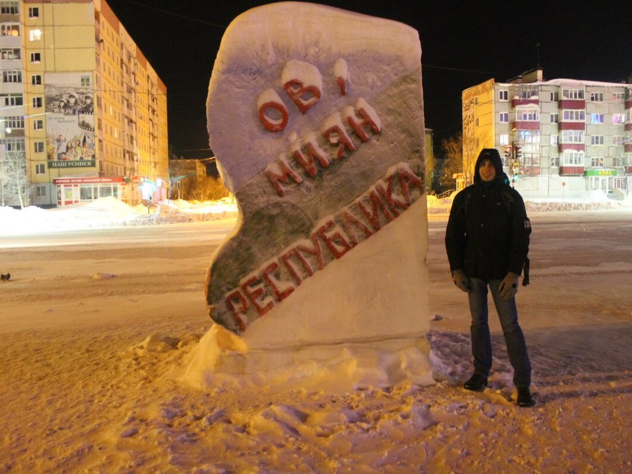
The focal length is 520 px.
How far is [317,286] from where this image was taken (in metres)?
4.22

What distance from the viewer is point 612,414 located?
3500 mm

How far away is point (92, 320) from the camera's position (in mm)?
6922

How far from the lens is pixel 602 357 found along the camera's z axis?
4.77m

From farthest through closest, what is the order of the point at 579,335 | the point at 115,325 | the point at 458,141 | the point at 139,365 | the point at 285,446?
the point at 458,141, the point at 115,325, the point at 579,335, the point at 139,365, the point at 285,446

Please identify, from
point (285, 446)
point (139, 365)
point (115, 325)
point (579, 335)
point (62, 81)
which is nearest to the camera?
point (285, 446)

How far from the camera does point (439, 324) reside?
627 centimetres

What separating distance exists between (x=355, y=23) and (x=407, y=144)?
1051 mm

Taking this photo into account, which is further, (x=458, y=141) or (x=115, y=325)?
(x=458, y=141)

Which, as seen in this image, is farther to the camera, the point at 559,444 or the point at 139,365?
the point at 139,365

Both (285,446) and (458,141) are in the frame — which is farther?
(458,141)

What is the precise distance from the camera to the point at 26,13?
57.3 m

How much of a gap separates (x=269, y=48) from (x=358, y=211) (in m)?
1.44

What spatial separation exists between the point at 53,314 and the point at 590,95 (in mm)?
73745

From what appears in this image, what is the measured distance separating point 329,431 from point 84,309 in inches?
220

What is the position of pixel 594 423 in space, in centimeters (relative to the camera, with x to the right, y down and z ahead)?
(181, 121, 337)

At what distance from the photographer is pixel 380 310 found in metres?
4.32

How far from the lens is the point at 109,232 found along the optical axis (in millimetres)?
26272

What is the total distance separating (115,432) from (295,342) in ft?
4.86

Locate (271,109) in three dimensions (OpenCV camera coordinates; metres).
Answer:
(-0.34, -0.98, 4.03)

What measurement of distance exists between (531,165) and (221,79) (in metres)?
68.0

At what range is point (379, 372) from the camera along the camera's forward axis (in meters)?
4.04

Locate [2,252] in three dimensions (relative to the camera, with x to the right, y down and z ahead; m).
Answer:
(-10.03, 0.50, 16.71)
